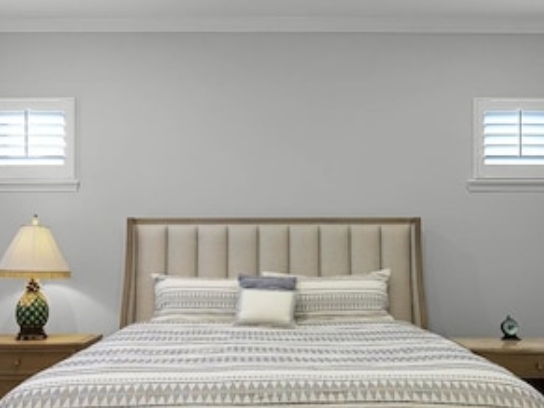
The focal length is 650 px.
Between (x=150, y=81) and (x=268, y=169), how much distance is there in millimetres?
980

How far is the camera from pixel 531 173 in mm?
4351

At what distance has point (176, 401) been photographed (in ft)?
6.27

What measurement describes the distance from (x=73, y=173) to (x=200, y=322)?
151 centimetres

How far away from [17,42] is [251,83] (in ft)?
5.18

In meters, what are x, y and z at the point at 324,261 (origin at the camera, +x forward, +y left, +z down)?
(4.15, -0.34, 0.37)

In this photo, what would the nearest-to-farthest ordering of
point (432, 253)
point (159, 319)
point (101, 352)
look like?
point (101, 352) → point (159, 319) → point (432, 253)

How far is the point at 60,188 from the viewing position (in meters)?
4.33

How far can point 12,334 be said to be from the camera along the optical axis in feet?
13.8

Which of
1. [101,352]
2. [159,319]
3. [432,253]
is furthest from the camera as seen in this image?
[432,253]

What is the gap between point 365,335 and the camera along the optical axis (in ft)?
9.89

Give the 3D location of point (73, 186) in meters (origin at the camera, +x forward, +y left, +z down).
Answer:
(4.32, 1.32, -0.11)

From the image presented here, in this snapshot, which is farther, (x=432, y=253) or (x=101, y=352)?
(x=432, y=253)

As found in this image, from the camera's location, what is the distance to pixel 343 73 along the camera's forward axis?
442 cm

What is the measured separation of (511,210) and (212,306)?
84.1 inches

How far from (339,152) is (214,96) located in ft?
3.01

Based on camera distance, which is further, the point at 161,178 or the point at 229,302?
the point at 161,178

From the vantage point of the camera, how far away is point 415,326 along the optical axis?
367 cm

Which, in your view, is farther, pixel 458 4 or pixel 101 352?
pixel 458 4

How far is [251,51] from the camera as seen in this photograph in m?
4.42

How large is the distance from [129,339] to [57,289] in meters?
1.61

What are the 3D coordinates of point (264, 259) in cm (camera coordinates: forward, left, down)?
(414, 5, 36)

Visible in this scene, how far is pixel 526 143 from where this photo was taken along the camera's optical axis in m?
4.37
